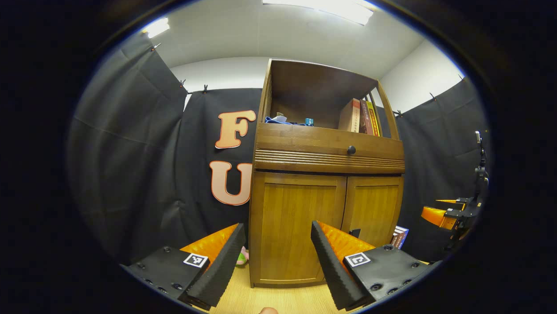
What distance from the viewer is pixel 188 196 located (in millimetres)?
800

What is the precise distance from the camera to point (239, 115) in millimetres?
955

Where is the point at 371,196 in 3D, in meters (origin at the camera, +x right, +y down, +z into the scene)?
(0.317, 0.152, 0.390)

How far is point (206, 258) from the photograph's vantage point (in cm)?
6.2

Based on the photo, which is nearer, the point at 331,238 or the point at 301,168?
the point at 331,238

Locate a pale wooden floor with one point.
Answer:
[277, 299]

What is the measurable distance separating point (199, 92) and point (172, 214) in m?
1.17

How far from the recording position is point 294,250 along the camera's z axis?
1.175 ft

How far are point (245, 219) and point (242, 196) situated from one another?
179 mm

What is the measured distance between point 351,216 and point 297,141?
324 mm

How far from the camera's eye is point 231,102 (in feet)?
3.33

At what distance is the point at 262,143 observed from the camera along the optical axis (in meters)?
0.40

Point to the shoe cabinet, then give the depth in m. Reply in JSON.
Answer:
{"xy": [326, 175], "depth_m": 0.392}

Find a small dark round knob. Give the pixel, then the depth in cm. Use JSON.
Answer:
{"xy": [350, 150], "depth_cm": 39.1}

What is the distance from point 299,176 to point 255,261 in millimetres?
359

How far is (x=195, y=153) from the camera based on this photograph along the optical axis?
890 mm

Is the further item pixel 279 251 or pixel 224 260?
pixel 279 251

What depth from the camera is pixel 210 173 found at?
87.7cm

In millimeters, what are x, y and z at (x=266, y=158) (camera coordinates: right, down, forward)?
(-32, 5, 388)

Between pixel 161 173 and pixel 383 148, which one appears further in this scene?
pixel 161 173
